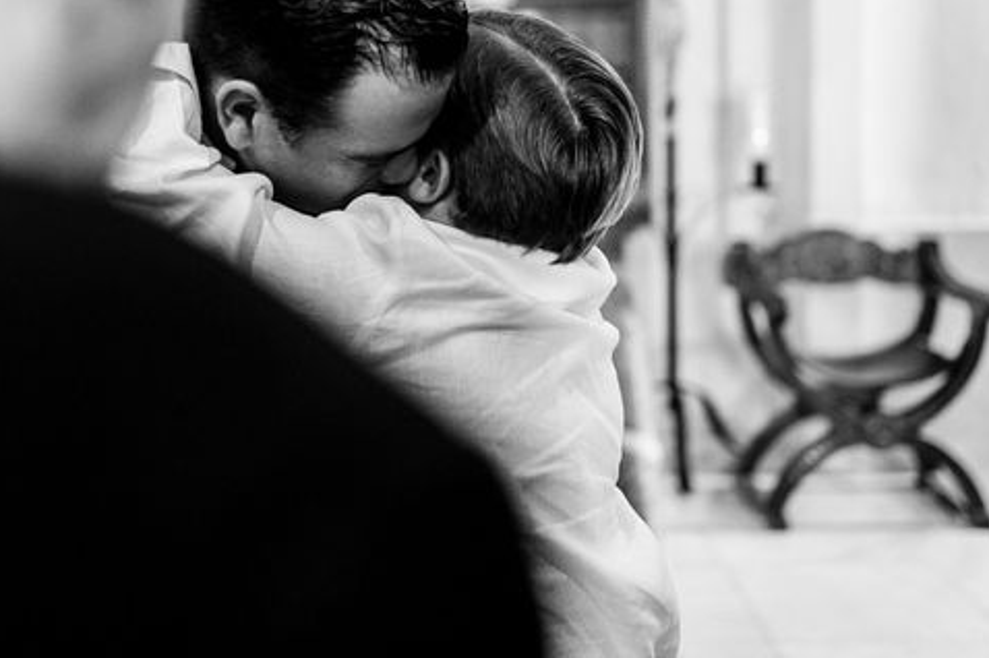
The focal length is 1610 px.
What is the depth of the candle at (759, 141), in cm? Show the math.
Endpoints: (760, 90), (758, 191)
Physical span: about 34.1 cm
Span in pixels = sqrt((760 - 758)^2 + (191 - 90)^2) = 101 px
Distance from the camera = focal length * physical span / span in pixels = 1610 * 34.1 / 101 = 543.6 cm
